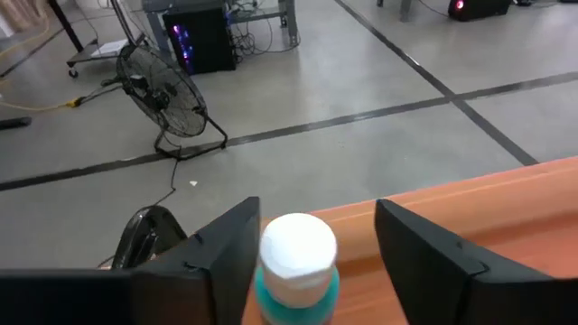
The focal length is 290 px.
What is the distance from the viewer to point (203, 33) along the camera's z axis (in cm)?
228.1

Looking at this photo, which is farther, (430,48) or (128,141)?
(430,48)

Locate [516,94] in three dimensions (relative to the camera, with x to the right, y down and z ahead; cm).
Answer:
(140.1, -44.2, 180.1)

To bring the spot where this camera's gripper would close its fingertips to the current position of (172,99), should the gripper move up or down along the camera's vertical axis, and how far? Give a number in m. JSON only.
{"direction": "up", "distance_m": 0.356}

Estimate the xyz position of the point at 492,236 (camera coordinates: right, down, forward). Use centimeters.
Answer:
(13.6, 4.8, 19.6)

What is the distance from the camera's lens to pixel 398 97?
1.906 metres

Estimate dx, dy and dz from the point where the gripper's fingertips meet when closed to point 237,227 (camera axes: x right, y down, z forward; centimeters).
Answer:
(-2.5, -0.2, -2.8)

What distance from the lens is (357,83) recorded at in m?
2.090

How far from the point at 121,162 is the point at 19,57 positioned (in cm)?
281.4

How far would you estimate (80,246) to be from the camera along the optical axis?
4.247 ft

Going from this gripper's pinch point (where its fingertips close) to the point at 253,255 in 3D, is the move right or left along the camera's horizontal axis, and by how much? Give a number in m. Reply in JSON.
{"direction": "left", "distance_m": 0.022}

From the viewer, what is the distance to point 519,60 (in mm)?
2095

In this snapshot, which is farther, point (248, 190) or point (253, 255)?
point (248, 190)

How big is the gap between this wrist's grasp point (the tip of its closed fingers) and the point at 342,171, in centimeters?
137.8

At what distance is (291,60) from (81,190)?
70.20 inches

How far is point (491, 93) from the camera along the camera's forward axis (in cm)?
183.4

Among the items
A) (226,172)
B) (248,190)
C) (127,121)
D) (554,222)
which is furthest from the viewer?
(127,121)

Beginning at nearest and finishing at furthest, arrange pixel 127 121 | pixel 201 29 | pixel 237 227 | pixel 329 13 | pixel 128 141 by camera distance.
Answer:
pixel 237 227 < pixel 128 141 < pixel 127 121 < pixel 201 29 < pixel 329 13

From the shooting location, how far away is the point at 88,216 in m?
1.420

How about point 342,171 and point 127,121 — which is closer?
point 342,171

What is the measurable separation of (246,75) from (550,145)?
199.9cm

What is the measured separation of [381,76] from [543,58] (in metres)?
1.163

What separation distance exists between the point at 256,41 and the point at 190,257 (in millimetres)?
2989

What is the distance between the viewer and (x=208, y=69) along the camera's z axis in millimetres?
2467

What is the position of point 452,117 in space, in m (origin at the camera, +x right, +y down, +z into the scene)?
(0.937, -0.277, 1.693)

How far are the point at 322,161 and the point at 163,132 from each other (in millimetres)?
1027

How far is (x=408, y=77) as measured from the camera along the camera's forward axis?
82.26 inches
